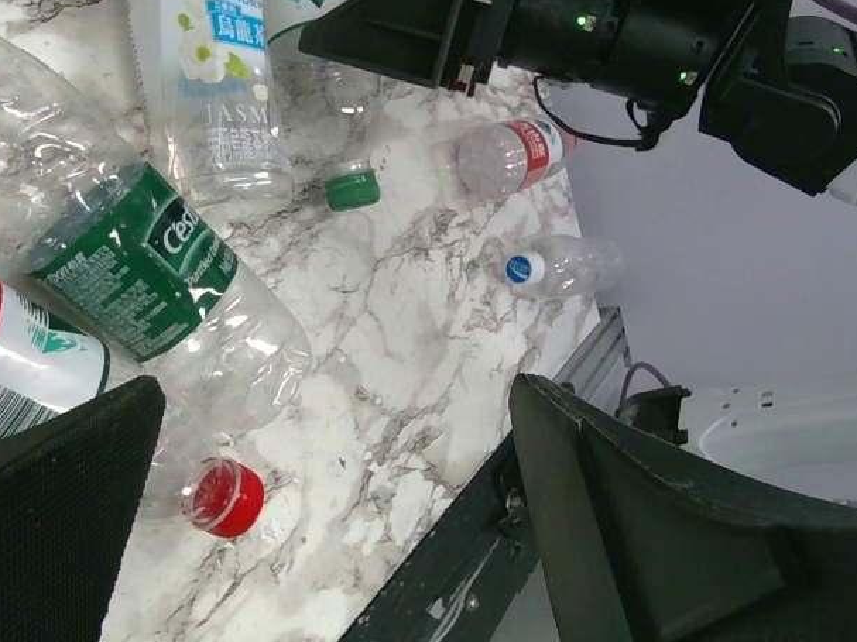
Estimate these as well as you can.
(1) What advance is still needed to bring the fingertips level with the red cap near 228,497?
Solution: around 2.6 centimetres
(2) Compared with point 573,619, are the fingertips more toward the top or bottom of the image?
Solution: top
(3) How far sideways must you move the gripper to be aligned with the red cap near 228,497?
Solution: 5.1 centimetres left
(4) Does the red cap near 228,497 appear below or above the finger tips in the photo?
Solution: below
